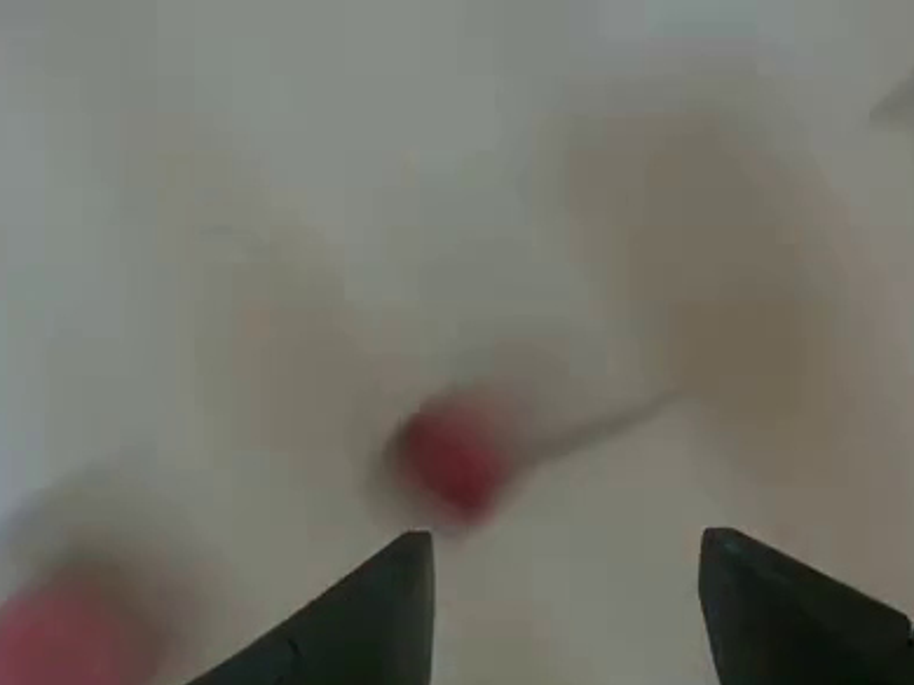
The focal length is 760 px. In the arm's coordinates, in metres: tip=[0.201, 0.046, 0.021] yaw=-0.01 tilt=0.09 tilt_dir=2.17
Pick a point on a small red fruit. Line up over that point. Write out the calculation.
Small red fruit: at (451, 458)
Spot straight below the gripper: (562, 467)
Gap right in the image: about -0.020 m
Gap up in the image: about 0.005 m
Image right, in the arm's axes = (cos(yaw), sin(yaw)) = (cos(-0.01), sin(-0.01)) = (1.000, -0.010)
Image up, in the arm's axes = (-sin(yaw), cos(yaw)) = (0.010, 1.000)
Move = gap right * image right + gap up * image up = -0.020 * (1.000, -0.010) + 0.005 * (0.010, 1.000) = (-0.020, 0.005) m
New position = tip + move = (0.201, 0.046) + (-0.020, 0.005) = (0.181, 0.051) m
Distance to move = sqrt((-0.020)^2 + 0.005^2) = 0.021 m
Lined up to begin with (within 0.02 m)? 0.021 >= 0.02, so no
